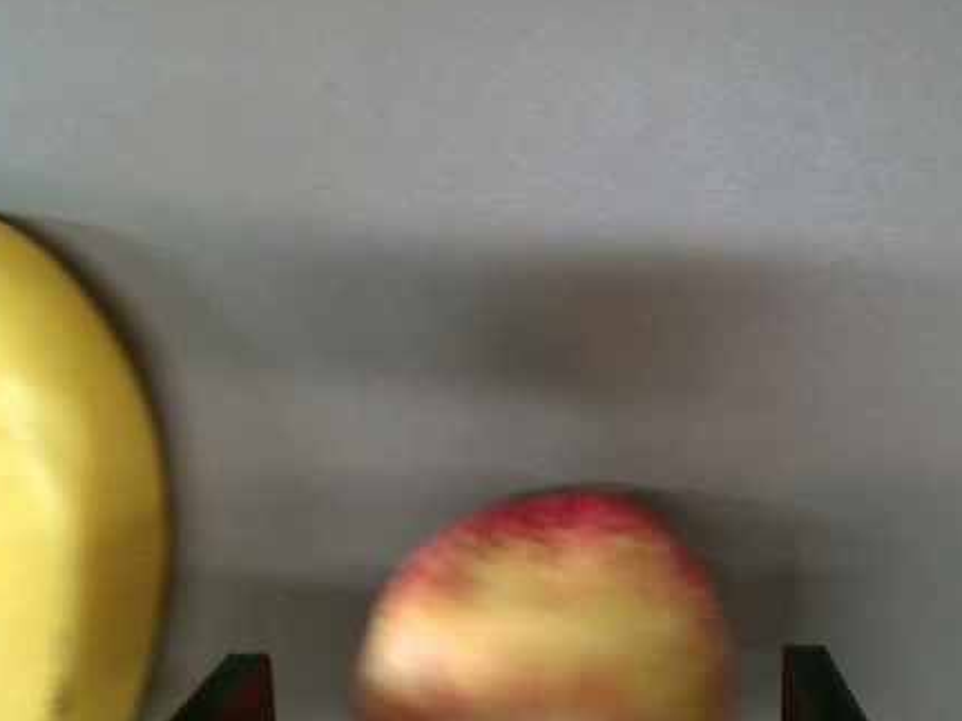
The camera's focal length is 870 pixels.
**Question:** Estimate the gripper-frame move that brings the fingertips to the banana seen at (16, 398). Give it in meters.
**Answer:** It's 0.102m to the left, 0.051m up and 0.009m forward in the gripper's frame.

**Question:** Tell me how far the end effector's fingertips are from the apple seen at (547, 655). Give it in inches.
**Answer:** 1.0in from the fingertips.

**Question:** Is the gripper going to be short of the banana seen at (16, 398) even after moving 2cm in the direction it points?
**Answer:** no

